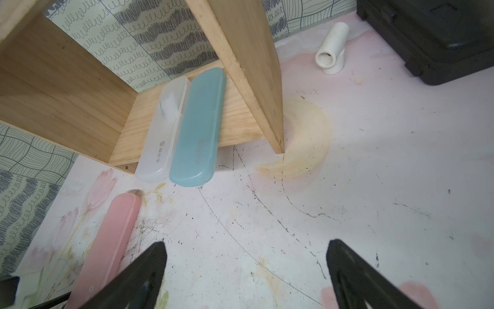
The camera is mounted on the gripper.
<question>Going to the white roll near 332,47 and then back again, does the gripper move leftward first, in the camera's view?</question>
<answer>No</answer>
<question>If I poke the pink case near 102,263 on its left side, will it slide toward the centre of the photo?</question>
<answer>Yes</answer>
